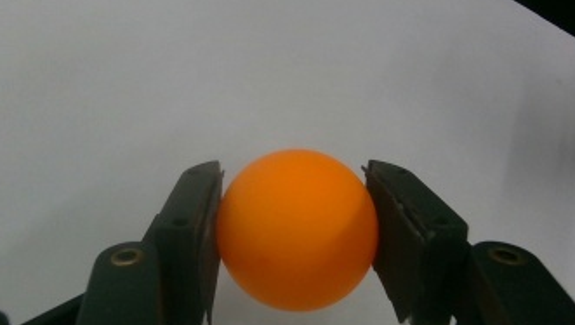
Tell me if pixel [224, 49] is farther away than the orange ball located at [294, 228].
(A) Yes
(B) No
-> (A)
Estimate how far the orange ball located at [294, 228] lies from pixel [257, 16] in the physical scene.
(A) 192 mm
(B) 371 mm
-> (A)
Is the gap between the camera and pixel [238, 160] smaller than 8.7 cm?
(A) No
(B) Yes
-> (A)
